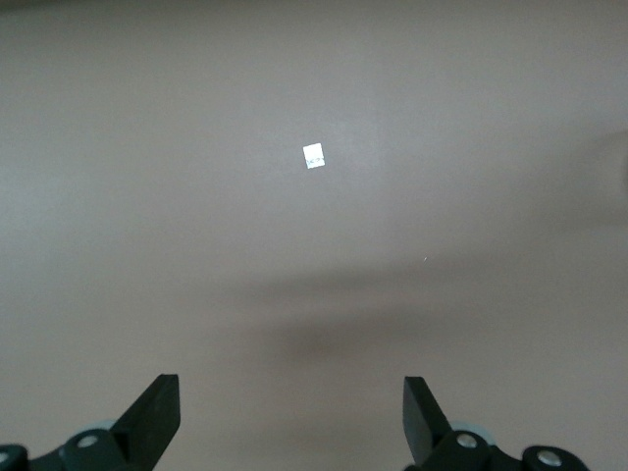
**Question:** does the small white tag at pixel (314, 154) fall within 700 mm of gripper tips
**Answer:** Yep.

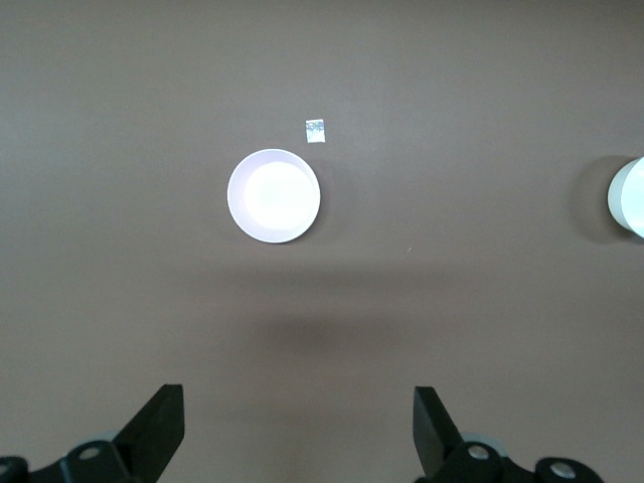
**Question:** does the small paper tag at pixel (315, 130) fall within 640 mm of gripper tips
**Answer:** Yep.

